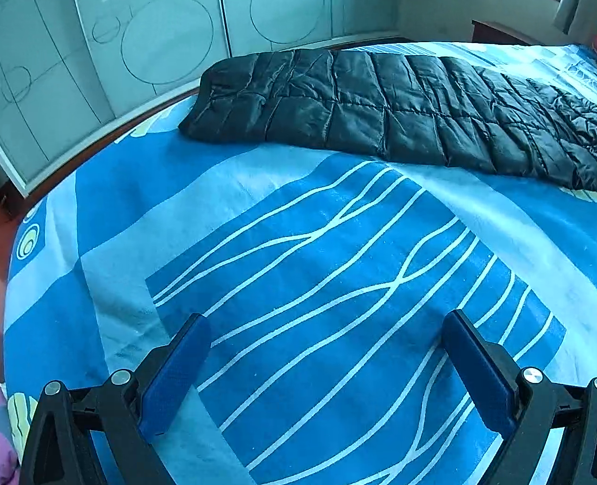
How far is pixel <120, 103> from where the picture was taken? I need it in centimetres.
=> 119.0 cm
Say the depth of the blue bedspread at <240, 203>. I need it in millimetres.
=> 142 mm
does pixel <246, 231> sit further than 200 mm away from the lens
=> nope
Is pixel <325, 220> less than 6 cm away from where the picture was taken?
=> nope
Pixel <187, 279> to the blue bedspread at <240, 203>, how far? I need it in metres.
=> 0.046 m
